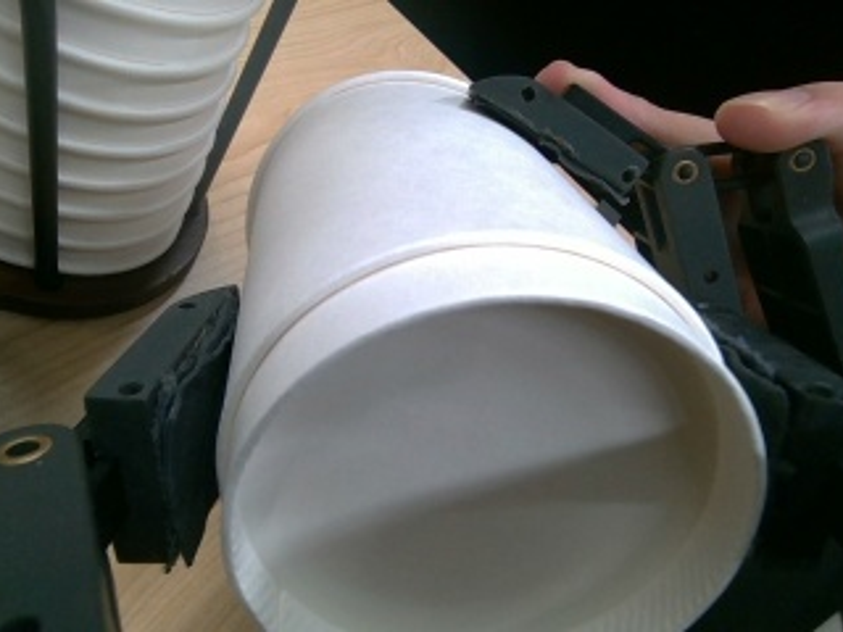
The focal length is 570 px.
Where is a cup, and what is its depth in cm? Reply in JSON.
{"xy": [491, 459], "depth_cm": 8.1}
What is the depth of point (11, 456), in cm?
6.6
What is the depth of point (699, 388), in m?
0.073
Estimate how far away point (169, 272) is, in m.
0.217
